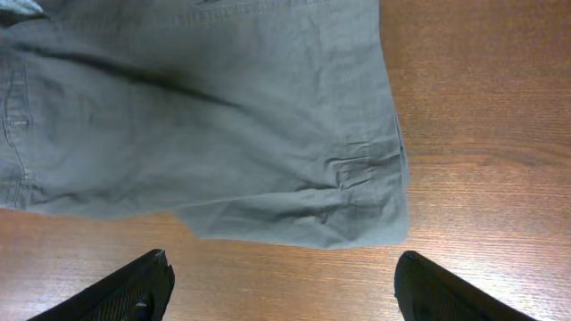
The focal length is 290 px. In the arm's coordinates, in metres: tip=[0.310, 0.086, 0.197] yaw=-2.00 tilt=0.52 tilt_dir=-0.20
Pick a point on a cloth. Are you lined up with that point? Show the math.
Cloth: at (201, 110)
Going straight down, the gripper lands at: (308, 208)
Gap right in the picture ≈ -0.115 m
Gap up in the picture ≈ 0.103 m
Picture right, in the arm's axes = (cos(yaw), sin(yaw)) = (cos(-2.00), sin(-2.00)) = (-0.416, -0.909)
Picture up, in the arm's axes = (-sin(yaw), cos(yaw)) = (0.909, -0.416)
Move = gap right × picture right + gap up × picture up = -0.115 × (-0.416, -0.909) + 0.103 × (0.909, -0.416) = (0.141, 0.062) m
Target = tip + move = (0.310, 0.086) + (0.141, 0.062) = (0.451, 0.148) m
Distance to move = √(0.141² + 0.062²) = 0.154 m
Lined up (within 0.02 m)? 0.154 ≥ 0.02, so no
